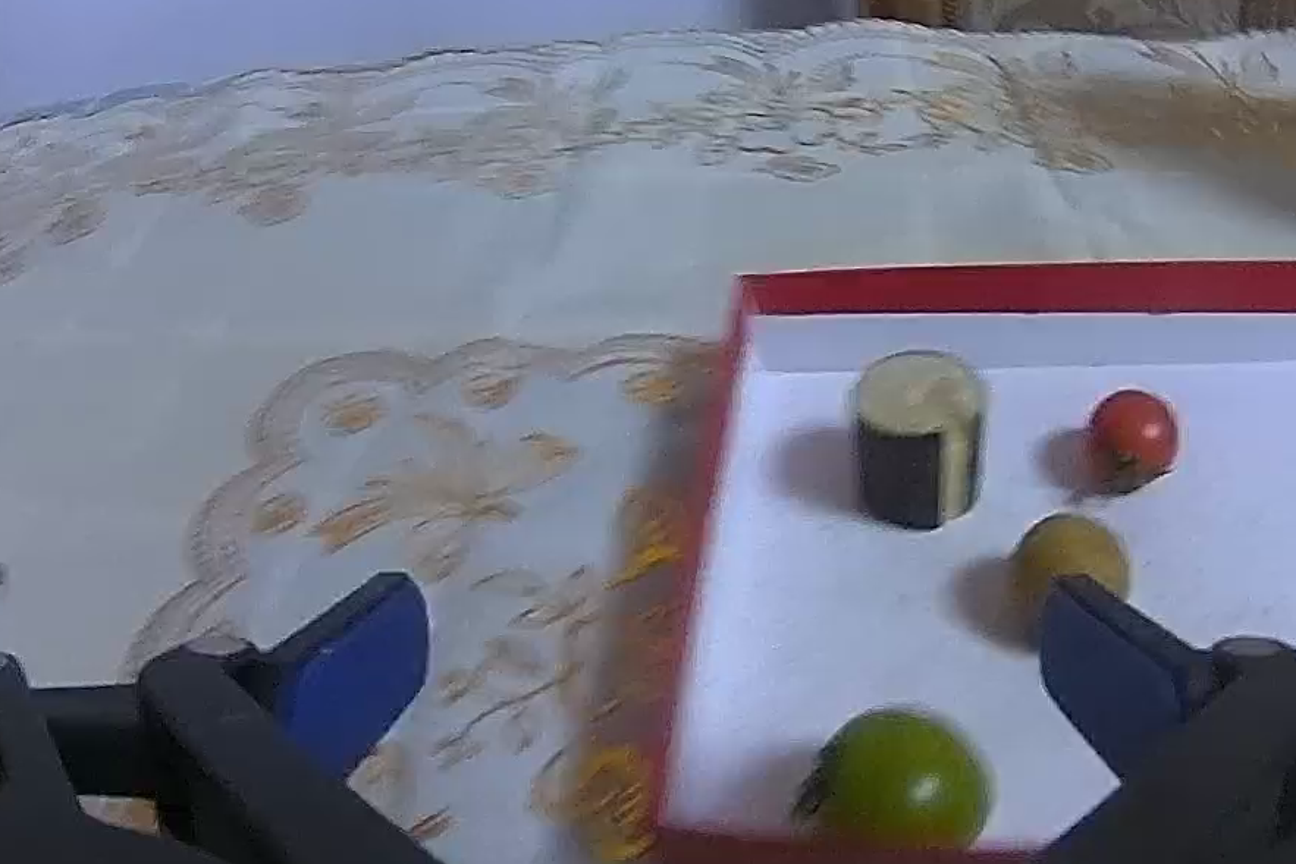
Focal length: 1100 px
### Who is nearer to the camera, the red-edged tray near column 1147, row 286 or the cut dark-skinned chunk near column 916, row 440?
cut dark-skinned chunk

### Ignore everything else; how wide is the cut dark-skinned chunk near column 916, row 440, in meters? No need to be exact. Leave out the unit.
0.03

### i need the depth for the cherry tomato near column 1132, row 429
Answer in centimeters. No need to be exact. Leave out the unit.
28

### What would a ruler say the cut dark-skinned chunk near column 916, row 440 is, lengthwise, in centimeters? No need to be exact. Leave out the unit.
5

